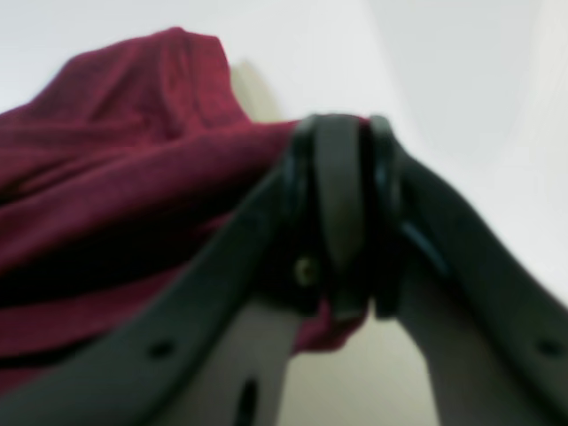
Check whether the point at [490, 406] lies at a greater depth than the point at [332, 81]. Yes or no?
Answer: No.
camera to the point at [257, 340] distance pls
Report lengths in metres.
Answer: 0.079 m.
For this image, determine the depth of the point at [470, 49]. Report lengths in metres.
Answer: 0.268 m.
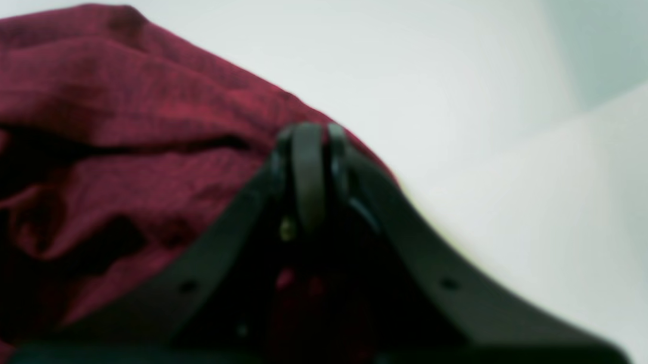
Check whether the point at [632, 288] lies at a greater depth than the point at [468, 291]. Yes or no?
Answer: Yes.
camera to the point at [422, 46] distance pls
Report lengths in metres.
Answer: 0.131 m.
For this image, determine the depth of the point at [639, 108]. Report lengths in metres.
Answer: 0.128 m.
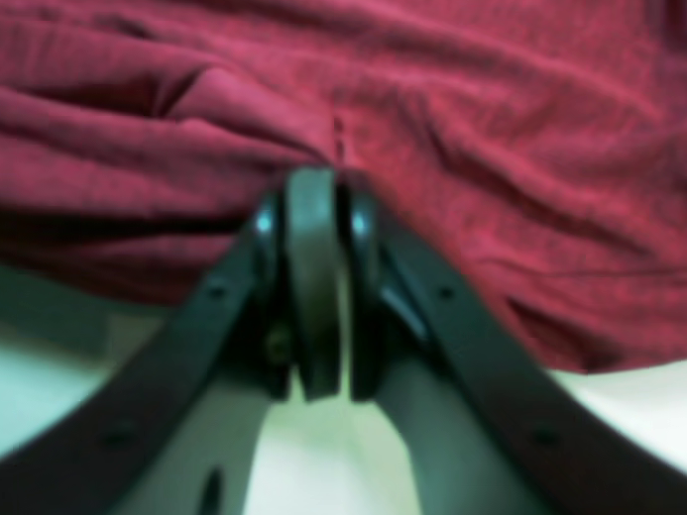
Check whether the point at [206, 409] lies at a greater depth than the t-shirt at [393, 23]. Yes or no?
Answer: No.
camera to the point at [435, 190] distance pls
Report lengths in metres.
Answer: 0.191 m.
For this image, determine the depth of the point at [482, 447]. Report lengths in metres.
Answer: 0.061 m.
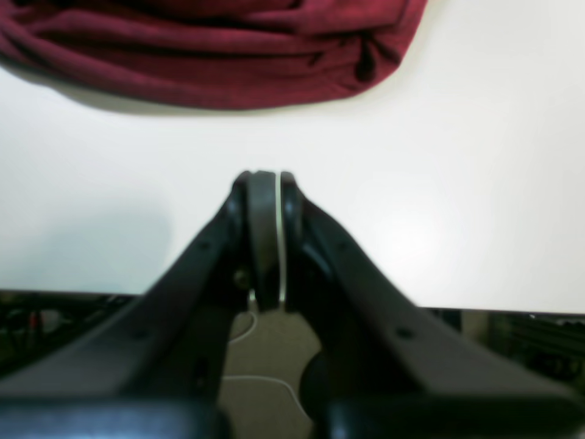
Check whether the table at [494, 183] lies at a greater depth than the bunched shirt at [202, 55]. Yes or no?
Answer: Yes.
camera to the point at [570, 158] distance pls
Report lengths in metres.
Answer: 0.216 m.
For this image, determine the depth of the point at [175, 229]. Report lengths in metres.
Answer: 0.160 m.
